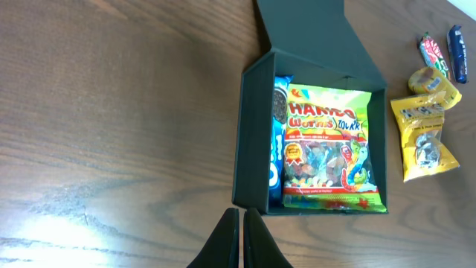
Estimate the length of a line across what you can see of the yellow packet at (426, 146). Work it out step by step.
Physical size ~ 15.8 cm
Edge pixels: (417, 95), (432, 174)
Apparent size = sqrt((432 - 417)**2 + (174 - 95)**2) = 80 px
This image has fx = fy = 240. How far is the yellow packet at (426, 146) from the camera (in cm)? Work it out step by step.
Distance from the camera = focal length * physical size / apparent size = 240 * 15.8 / 80 = 47.4 cm
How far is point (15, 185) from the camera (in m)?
0.228
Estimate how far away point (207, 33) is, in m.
0.329
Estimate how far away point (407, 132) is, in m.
0.467
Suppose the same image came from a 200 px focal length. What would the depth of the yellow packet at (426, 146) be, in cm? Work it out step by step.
Distance from the camera = focal length * physical size / apparent size = 200 * 15.8 / 80 = 39.5 cm
